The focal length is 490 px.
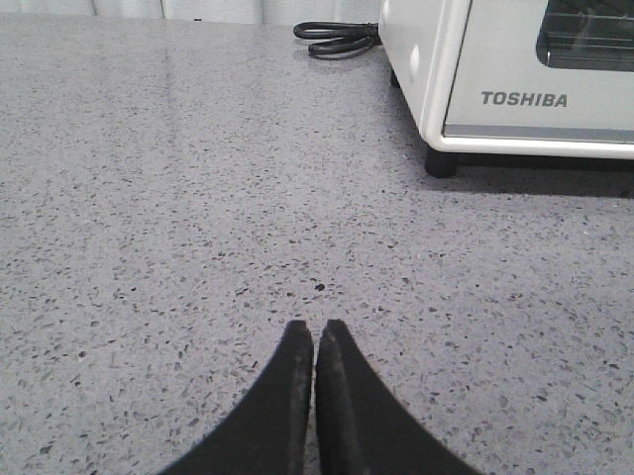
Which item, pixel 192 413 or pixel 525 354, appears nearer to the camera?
pixel 192 413

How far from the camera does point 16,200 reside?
0.24 metres

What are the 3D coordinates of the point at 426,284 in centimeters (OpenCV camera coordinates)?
(4.5, 2.8, 20.3)

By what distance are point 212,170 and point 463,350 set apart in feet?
0.55

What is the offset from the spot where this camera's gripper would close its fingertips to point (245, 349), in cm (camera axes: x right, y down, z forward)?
(-2.5, 1.4, 5.7)

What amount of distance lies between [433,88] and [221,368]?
0.16 metres

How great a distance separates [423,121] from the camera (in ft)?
0.81

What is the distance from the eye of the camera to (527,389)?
163 mm

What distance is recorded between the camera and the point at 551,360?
6.79 inches

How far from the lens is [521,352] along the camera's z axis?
175 millimetres

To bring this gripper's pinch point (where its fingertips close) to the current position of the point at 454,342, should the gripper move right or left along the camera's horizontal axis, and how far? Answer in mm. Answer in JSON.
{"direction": "right", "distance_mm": 50}

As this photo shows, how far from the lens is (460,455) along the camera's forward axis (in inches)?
5.66

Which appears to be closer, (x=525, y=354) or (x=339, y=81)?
(x=525, y=354)

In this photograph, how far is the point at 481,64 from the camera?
8.89 inches

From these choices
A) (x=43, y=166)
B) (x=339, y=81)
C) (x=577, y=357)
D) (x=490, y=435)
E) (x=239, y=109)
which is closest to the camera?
(x=490, y=435)

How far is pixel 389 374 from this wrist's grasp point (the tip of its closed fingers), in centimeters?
5.9

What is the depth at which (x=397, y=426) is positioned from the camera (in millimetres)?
72

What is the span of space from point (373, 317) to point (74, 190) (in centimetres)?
16.9

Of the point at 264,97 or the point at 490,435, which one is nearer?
the point at 490,435

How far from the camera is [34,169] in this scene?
268 millimetres

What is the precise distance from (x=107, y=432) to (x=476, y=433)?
11.1 centimetres

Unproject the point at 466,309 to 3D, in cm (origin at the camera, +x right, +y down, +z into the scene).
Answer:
(5.8, 3.6, 19.2)

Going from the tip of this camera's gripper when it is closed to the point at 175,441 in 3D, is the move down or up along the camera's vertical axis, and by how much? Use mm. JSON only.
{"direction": "down", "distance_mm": 33}

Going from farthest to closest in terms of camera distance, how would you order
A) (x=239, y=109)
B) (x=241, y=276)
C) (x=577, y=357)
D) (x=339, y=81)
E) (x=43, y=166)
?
(x=339, y=81)
(x=239, y=109)
(x=43, y=166)
(x=241, y=276)
(x=577, y=357)

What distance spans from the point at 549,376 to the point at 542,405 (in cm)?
1.3

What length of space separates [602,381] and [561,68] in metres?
0.13

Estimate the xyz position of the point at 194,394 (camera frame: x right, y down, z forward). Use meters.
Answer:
(-0.040, 0.057, 0.158)
